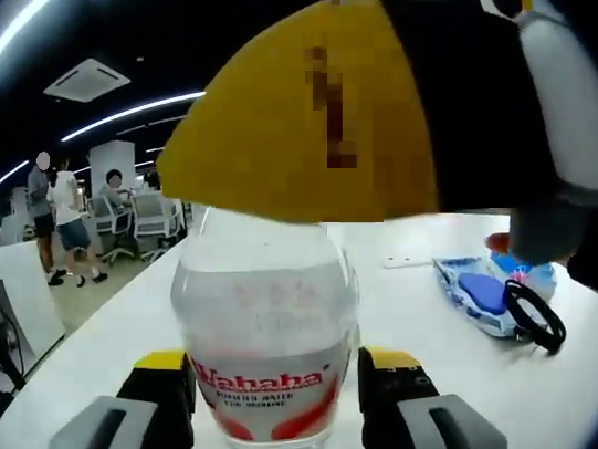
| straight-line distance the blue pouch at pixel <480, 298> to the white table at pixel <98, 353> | 44.5 centimetres |
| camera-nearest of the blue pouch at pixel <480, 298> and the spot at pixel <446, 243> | the blue pouch at pixel <480, 298> |
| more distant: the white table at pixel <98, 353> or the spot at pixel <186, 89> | the spot at pixel <186, 89> |
